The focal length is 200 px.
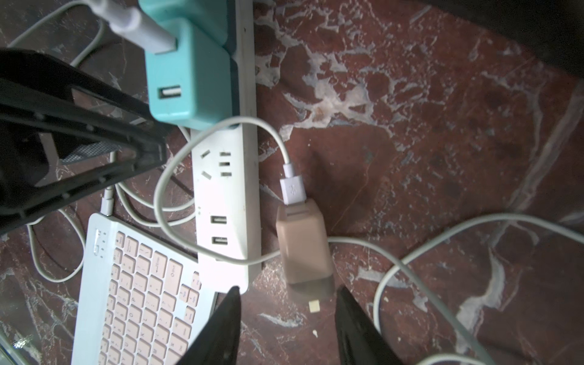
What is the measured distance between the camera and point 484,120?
0.398 feet

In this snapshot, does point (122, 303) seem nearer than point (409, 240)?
No

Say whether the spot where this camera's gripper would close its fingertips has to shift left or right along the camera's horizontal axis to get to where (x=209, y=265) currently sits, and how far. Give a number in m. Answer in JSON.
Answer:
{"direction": "left", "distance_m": 0.057}

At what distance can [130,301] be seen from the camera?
7.90 inches

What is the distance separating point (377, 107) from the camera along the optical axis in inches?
5.31

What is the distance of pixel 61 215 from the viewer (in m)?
0.22

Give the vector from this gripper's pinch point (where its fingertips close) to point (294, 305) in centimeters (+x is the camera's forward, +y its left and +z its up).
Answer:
(6.8, -0.6, -4.3)

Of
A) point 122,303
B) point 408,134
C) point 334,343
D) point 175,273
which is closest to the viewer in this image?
point 408,134

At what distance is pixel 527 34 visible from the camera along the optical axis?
0.10 m

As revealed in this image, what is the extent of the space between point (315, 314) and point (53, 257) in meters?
0.30

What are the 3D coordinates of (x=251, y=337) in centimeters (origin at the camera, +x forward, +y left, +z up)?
(17.6, 3.0, -12.7)

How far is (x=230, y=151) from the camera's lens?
0.14m

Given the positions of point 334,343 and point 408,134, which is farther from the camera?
point 334,343

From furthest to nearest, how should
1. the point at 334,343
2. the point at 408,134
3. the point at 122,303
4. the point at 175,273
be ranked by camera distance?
the point at 122,303
the point at 175,273
the point at 334,343
the point at 408,134

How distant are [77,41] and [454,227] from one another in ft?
1.14

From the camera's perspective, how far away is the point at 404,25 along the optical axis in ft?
0.42

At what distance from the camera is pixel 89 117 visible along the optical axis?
95 mm

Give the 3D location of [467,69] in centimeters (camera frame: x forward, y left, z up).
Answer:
(12.1, -10.7, 6.1)

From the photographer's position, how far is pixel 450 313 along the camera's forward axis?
135 mm

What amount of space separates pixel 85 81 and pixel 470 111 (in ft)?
0.79

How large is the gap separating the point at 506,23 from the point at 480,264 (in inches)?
4.95

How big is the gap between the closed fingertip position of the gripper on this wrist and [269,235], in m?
0.07

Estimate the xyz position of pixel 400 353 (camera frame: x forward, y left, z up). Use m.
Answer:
(0.146, -0.081, -0.116)

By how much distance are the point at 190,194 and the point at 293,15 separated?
0.15m

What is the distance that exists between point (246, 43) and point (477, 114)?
0.15 meters

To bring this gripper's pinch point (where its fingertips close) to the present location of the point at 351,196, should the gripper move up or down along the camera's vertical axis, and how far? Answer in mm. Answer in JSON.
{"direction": "up", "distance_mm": 40}
